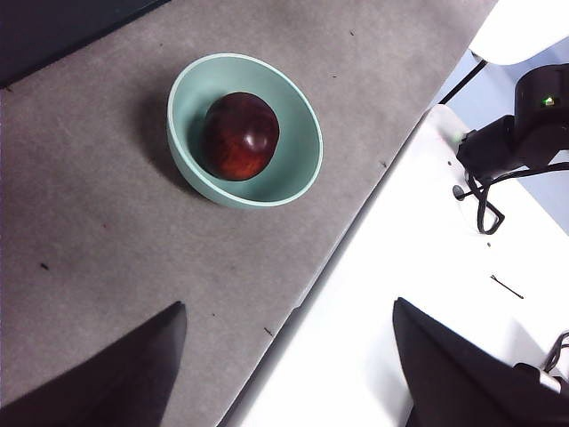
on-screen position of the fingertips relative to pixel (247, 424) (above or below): above
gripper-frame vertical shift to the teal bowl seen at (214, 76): 6.1 cm up
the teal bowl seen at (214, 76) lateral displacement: 6.1 cm left
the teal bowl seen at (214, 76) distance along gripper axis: 22.9 cm
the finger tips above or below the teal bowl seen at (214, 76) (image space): below
